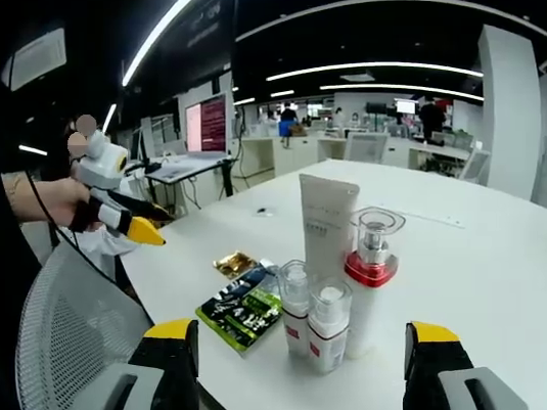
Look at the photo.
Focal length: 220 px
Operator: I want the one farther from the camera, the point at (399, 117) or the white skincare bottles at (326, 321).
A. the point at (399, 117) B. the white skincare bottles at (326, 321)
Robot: A.
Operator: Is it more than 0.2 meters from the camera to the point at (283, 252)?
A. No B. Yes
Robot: B.
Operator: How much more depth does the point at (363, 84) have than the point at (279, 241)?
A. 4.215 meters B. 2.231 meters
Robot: A.
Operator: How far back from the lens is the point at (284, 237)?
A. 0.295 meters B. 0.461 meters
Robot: B.
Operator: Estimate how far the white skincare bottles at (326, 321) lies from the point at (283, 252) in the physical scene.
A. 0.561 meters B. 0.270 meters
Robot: B.
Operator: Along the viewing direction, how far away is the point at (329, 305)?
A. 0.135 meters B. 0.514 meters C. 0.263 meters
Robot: A.
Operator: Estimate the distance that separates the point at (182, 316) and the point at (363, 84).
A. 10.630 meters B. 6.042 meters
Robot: B.
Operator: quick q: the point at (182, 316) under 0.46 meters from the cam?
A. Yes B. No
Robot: A.
